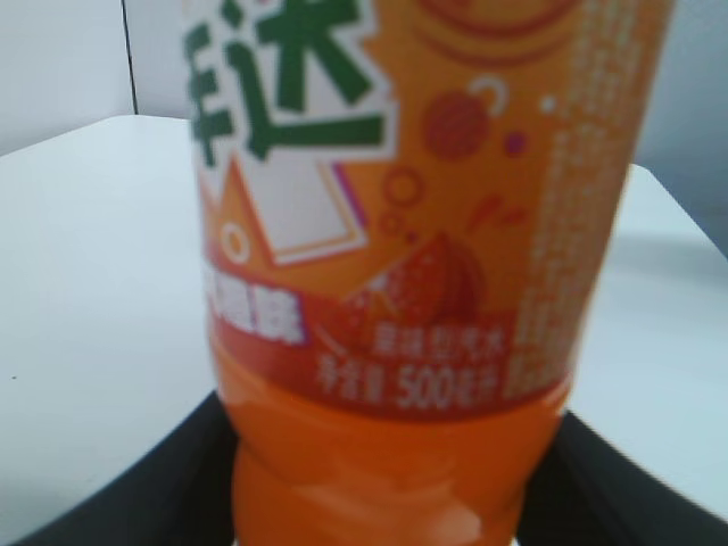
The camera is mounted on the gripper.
farther from viewpoint pixel (x=167, y=360) vs pixel (x=108, y=50): pixel (x=108, y=50)
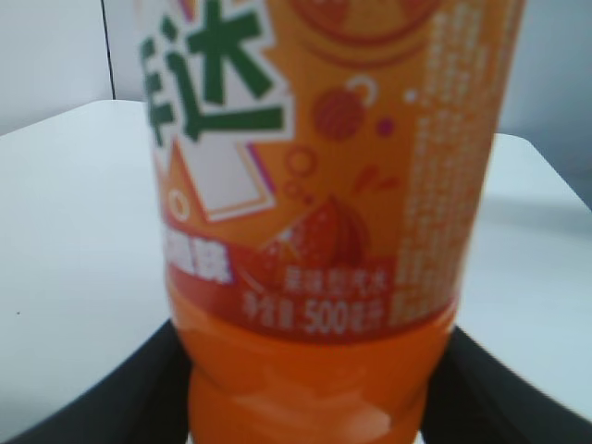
farther from viewpoint pixel (x=548, y=292) vs pixel (x=73, y=181): pixel (x=73, y=181)
